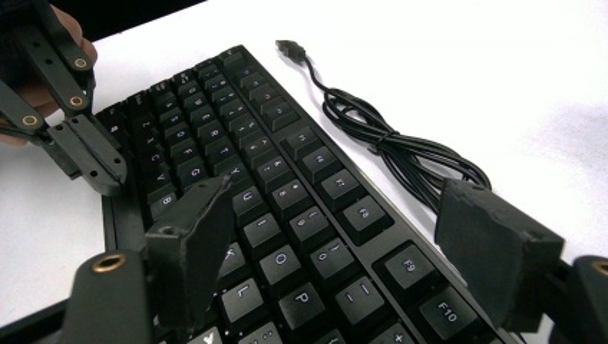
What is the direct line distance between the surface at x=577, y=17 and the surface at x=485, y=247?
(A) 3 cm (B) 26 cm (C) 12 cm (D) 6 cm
(B)
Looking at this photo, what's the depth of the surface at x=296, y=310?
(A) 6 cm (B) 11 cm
(B)
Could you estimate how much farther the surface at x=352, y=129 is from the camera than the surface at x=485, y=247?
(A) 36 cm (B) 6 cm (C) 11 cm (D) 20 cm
(C)
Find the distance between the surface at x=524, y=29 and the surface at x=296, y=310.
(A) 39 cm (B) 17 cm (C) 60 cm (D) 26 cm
(D)
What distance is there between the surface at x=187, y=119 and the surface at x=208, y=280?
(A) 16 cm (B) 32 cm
(A)
